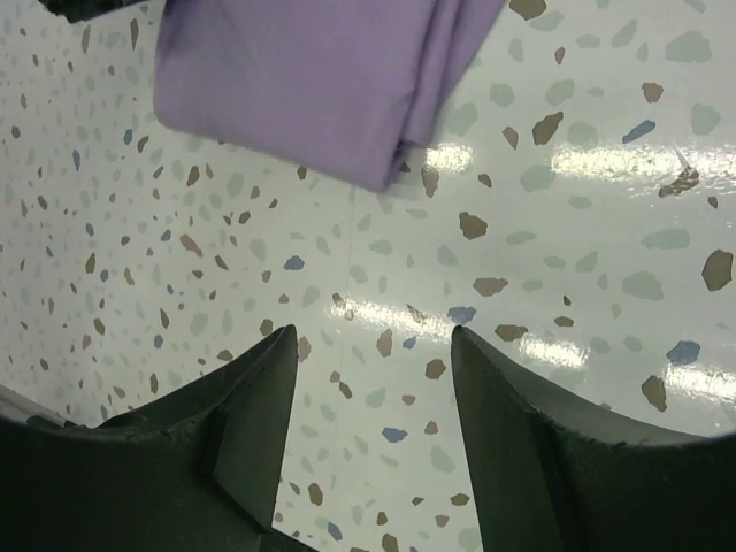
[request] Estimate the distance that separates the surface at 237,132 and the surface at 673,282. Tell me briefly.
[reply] Looks like 309 millimeters.
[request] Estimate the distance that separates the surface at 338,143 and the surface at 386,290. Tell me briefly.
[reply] Looks like 104 millimeters.
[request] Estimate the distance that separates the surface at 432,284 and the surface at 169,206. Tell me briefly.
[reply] Looks like 259 millimeters.
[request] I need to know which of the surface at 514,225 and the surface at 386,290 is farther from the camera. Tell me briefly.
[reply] Farther: the surface at 386,290
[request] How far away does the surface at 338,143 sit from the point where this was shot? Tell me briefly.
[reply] Roughly 302 millimeters from the viewpoint.
